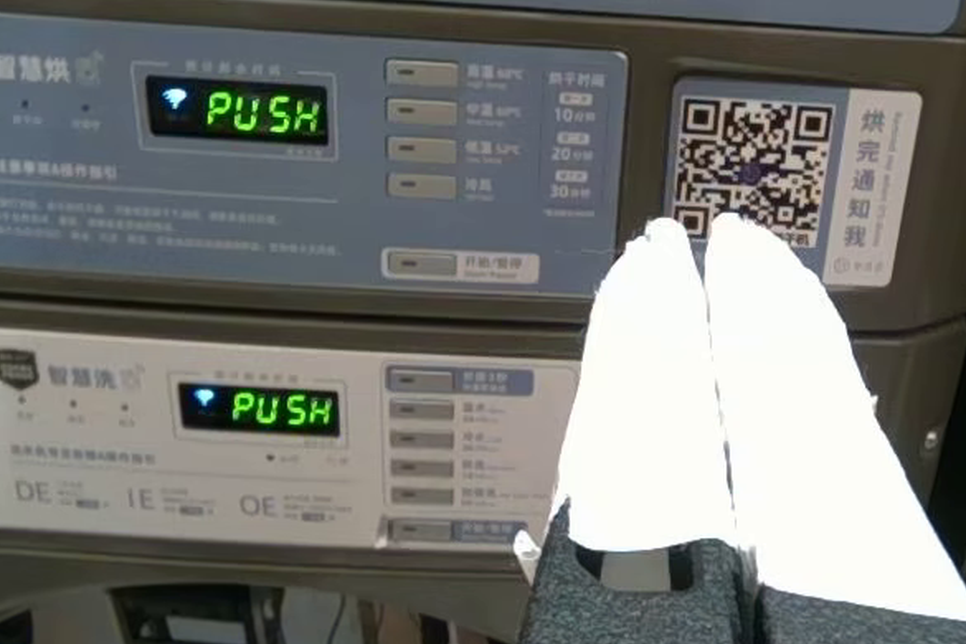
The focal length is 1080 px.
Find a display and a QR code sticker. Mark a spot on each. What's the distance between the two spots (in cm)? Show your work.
Display: at (266, 111), depth ≈ 42.3 cm
QR code sticker: at (750, 149), depth ≈ 43.9 cm
Offset in the image plane ≈ 19.2 cm
Depth offset = 43.9 − 42.3 = 1.6 cm
Total distance = √(offset in the image plane² + depth offset²) = √(19.2² + 1.6²) = 19.3 cm
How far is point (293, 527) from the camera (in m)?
0.502
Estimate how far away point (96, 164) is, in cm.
42.6
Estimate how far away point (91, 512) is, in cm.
49.8
